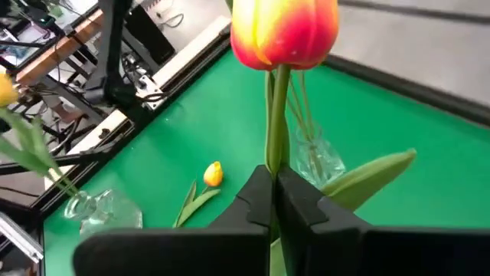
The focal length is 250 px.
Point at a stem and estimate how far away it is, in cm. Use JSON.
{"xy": [276, 133], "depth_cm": 9.8}
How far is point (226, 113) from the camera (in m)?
0.587
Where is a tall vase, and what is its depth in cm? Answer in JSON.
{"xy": [106, 211], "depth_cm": 43.7}
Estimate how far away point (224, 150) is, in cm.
52.3
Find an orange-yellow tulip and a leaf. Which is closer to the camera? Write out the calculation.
Orange-yellow tulip: at (285, 30), depth ≈ 8.6 cm
Leaf: at (191, 208), depth ≈ 46.3 cm
Depths: 8.6 < 46.3
Answer: orange-yellow tulip
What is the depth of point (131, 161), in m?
0.638
